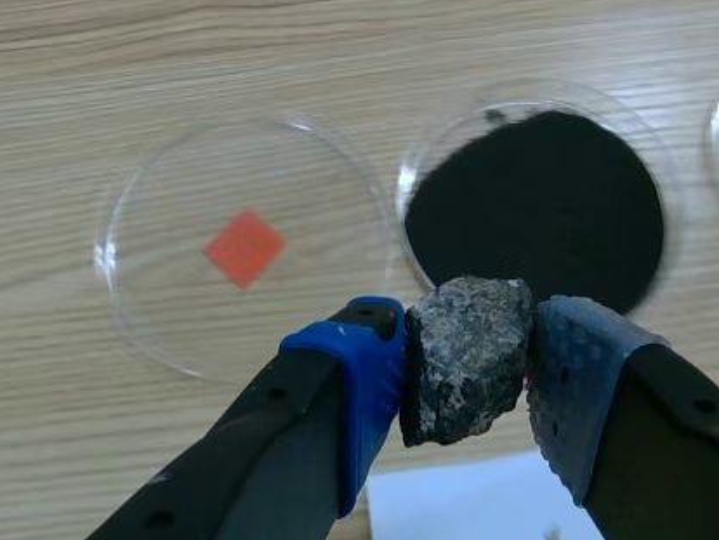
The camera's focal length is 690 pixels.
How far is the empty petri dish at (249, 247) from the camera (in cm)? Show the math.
Real span ≈ 9.2 cm
Edge pixels: (118, 322), (361, 159)
Apparent span = √((361 - 118)² + (322 - 159)²) = 293 px
Distance from the camera = focal length · real span / apparent span = 690 · 9.2 / 293 = 21.7 cm
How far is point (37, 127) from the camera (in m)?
0.229
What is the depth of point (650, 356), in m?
0.108
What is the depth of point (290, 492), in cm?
9.8
